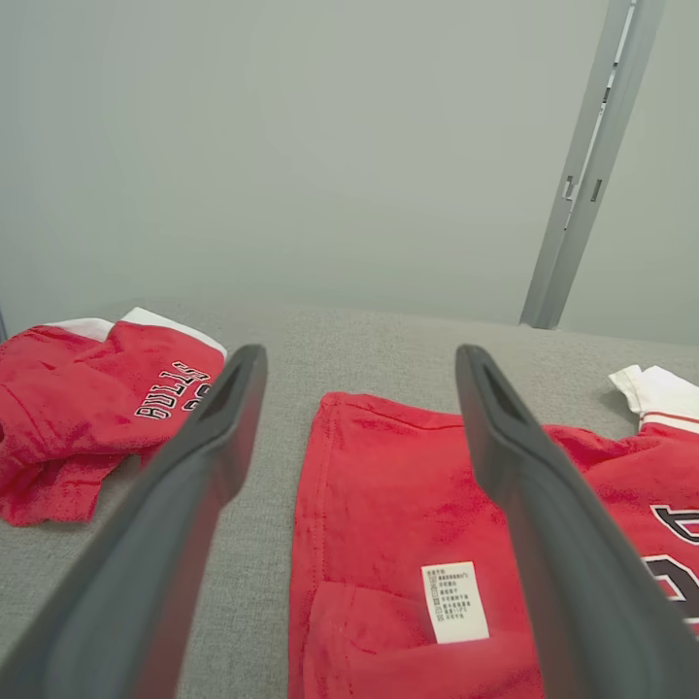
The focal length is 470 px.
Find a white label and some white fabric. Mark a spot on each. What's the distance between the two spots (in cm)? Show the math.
White label: at (450, 590), depth ≈ 21.2 cm
White fabric: at (667, 399), depth ≈ 36.9 cm
Difference across the image ≈ 21.6 cm
Depth difference = 36.9 - 21.2 = 15.7 cm
Total distance = √(difference across the image² + depth difference²) = √(21.6² + 15.7²) = 26.7 cm
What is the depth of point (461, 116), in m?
0.708
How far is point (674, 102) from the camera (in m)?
0.687
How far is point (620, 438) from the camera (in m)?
0.355
